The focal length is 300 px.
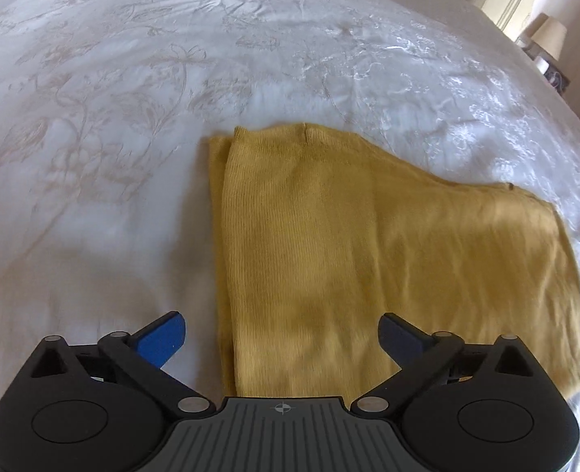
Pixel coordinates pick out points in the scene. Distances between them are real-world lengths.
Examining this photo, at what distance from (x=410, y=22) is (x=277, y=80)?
57.0cm

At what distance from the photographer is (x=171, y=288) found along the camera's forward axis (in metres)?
0.156

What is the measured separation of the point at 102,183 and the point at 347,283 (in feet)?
0.574

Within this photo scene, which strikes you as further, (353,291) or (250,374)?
(353,291)

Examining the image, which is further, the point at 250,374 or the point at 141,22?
the point at 141,22

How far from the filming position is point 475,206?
0.821 ft

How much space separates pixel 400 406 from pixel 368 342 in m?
0.109

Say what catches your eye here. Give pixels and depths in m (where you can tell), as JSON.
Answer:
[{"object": "yellow garment", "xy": [367, 259], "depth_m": 0.191}, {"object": "lamp", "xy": [550, 39]}, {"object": "white bedspread", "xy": [123, 145], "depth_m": 0.192}]

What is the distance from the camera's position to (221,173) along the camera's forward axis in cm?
20.0

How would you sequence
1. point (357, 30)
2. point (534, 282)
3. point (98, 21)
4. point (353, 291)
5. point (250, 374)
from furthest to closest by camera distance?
point (357, 30) → point (98, 21) → point (534, 282) → point (353, 291) → point (250, 374)

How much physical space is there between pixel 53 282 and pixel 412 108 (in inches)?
14.68

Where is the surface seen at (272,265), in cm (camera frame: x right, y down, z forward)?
(-1.0, 1.7, 17.4)

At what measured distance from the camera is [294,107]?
254 millimetres

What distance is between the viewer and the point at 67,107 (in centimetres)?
19.4

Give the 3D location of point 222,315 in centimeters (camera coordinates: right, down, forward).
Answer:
(-3.6, 4.3, 15.5)

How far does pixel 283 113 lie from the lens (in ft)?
0.811

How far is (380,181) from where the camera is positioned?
23.1 centimetres

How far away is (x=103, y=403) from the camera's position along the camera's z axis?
52mm
